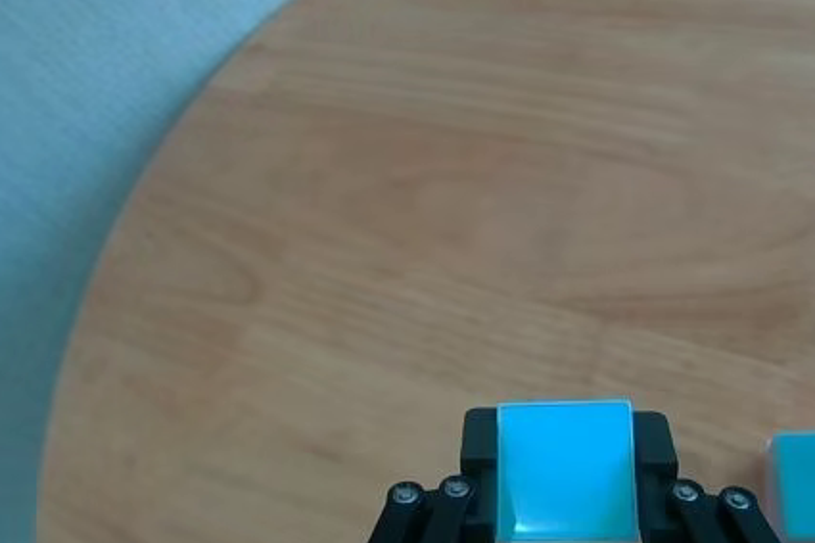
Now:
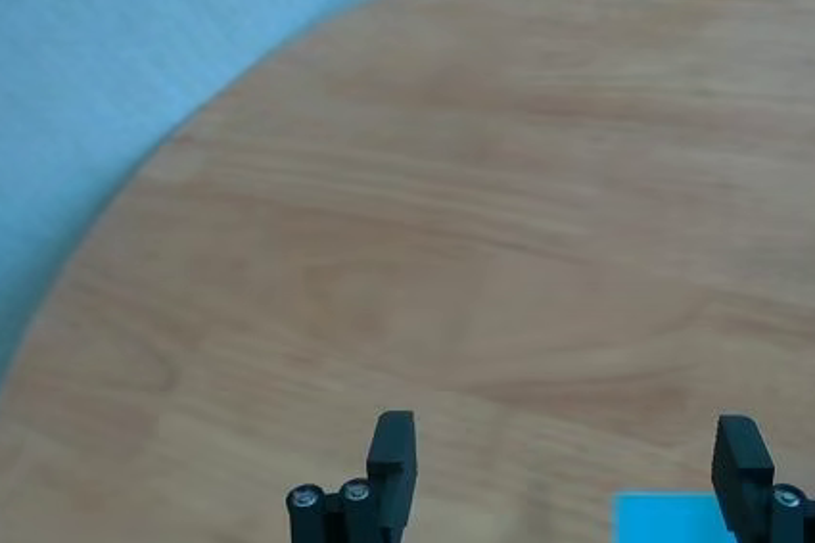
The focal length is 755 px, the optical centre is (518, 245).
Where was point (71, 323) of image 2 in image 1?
[150, 235]
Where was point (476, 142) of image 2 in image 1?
[564, 49]
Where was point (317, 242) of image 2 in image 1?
[398, 153]
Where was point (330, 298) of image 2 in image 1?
[415, 210]
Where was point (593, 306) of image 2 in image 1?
[696, 218]
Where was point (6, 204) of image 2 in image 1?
[80, 114]
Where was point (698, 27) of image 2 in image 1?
out of view
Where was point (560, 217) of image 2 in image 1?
[658, 126]
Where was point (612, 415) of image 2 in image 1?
[719, 331]
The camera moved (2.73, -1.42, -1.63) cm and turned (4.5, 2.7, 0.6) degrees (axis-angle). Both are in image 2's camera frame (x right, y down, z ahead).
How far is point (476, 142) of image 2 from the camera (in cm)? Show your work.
In image 1: (564, 49)
Lens distortion: small
With the camera's turn undone = (564, 49) rotated by (-4.5, -2.7, -0.6) degrees = (526, 111)
Shift in x = 526 − 476 = 50 px
Pixels from centre = 526 − 518 = 8 px
Depth = (focal length × move right − pixels from centre × move ahead) / shift = (755 × 2.73 − 8 × (-1.63)) / 50 = (2061.15 − (-13.04)) / 50 = 2074.19 / 50 = 41.5 cm
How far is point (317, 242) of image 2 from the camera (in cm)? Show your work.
In image 1: (398, 153)
Lens distortion: small
With the camera's turn undone = (398, 153) rotated by (-4.5, -2.7, -0.6) degrees = (361, 214)
Shift in x = 361 − 317 = 44 px
Pixels from centre = 361 − 518 = -157 px
Depth = (focal length × move right − pixels from centre × move ahead) / shift = (755 × 2.73 − (-157) × (-1.63)) / 44 = (2061.15 − 255.91) / 44 = 1805.24 / 44 = 41.0 cm
